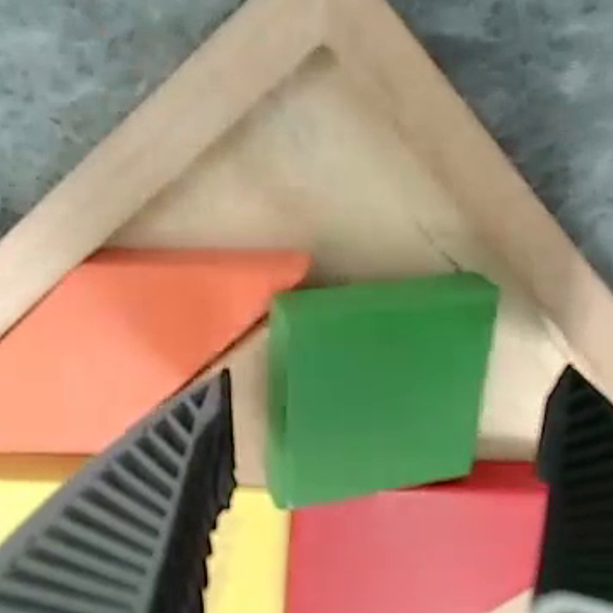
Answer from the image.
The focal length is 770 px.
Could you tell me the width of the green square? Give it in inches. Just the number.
1.4

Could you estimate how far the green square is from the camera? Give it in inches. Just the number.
4.6

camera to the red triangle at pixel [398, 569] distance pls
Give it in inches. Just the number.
5.7

